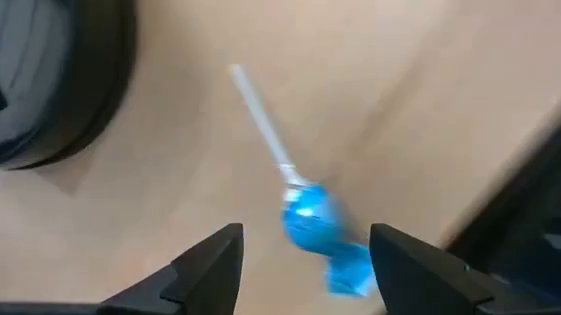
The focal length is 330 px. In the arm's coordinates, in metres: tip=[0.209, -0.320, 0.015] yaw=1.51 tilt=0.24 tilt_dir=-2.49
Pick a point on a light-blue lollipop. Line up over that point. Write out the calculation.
Light-blue lollipop: pixel (311, 222)
Going straight down, the gripper lands at: (314, 231)
Error right in the picture ~ 0.000 m
Error up in the picture ~ 0.003 m
Picture right, in the arm's axes = (cos(yaw), sin(yaw)) = (cos(1.51), sin(1.51)) = (0.061, 0.998)
Picture up, in the arm's axes = (-sin(yaw), cos(yaw)) = (-0.998, 0.061)
Move = error right * picture right + error up * picture up = 0.000 * (0.061, 0.998) + 0.003 * (-0.998, 0.061) = (-0.003, 0.000) m
Goal = tip + move = (0.209, -0.320) + (-0.003, 0.000) = (0.206, -0.320) m
Distance to move = sqrt((-0.003)**2 + 0.000**2) = 0.003 m
Lined up already (within 0.02 m)? 0.003 < 0.02, so yes
